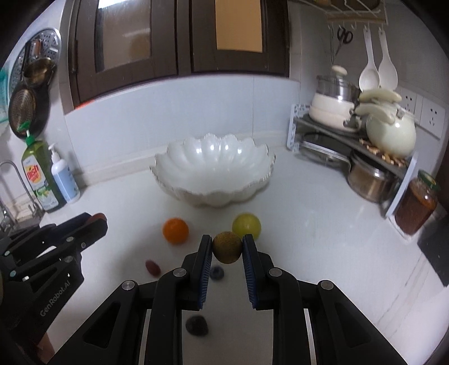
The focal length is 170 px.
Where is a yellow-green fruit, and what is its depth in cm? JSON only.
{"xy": [246, 225], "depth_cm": 26.4}
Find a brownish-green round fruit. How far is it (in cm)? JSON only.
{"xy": [227, 248], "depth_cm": 11.0}
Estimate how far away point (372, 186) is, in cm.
32.5
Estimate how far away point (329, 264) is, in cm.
23.3
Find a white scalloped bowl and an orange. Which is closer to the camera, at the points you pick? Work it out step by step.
White scalloped bowl: at (174, 171), depth ≈ 42.9 cm
Orange: at (175, 230), depth ≈ 26.7 cm
Comparison: 26.7 < 42.9
Closer to the camera: orange
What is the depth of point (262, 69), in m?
0.48
